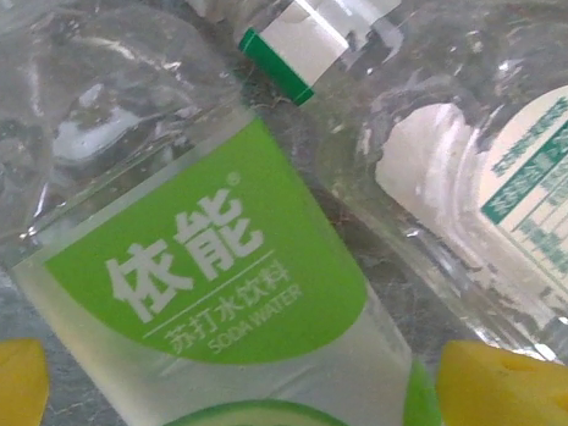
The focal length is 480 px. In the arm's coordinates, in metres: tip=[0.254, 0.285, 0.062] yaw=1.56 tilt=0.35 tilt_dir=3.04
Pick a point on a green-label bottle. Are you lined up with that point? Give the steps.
Green-label bottle: pixel (211, 261)
Spot straight below the gripper: (242, 363)
Gap right in the image ≈ -0.006 m
Gap up in the image ≈ 0.023 m
Image right, in the arm's axes = (cos(yaw), sin(yaw)) = (cos(1.56), sin(1.56)) = (0.011, 1.000)
Image up, in the arm's axes = (-sin(yaw), cos(yaw)) = (-1.000, 0.011)
Move = gap right × image right + gap up × image up = -0.006 × (0.011, 1.000) + 0.023 × (-1.000, 0.011) = (-0.023, -0.006) m
New position = tip + move = (0.254, 0.285) + (-0.023, -0.006) = (0.231, 0.279) m
Length of the move = √((-0.023)² + (-0.006)²) = 0.024 m
Lined up (within 0.02 m)? 0.024 ≥ 0.02, so no
